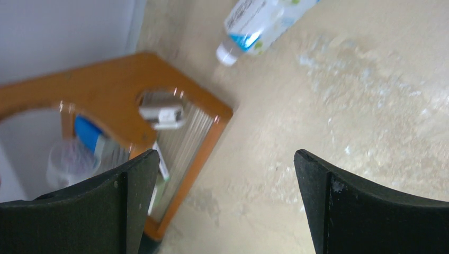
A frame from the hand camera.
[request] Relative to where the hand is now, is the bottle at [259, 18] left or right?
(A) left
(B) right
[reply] (B) right
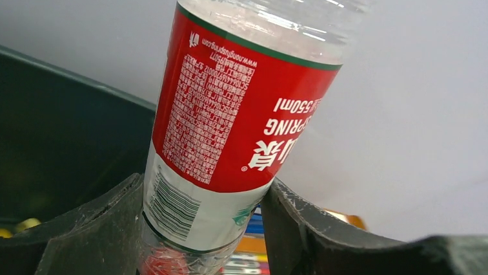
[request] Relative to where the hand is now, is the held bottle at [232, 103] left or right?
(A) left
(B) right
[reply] (B) right
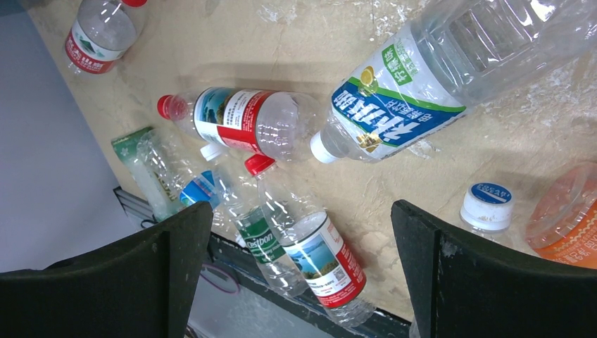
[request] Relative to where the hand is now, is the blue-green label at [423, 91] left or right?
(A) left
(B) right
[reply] (B) right
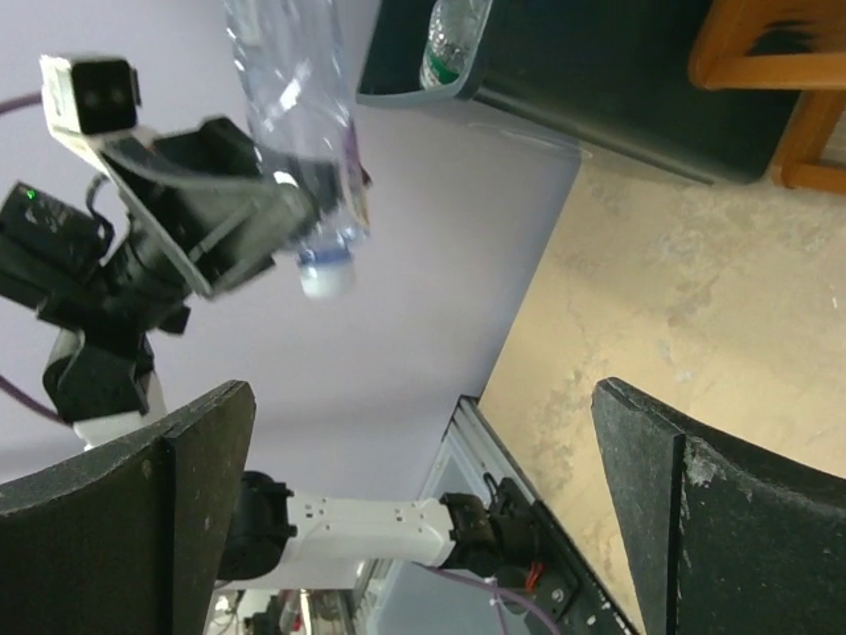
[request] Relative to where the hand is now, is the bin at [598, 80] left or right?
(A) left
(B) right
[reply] (B) right
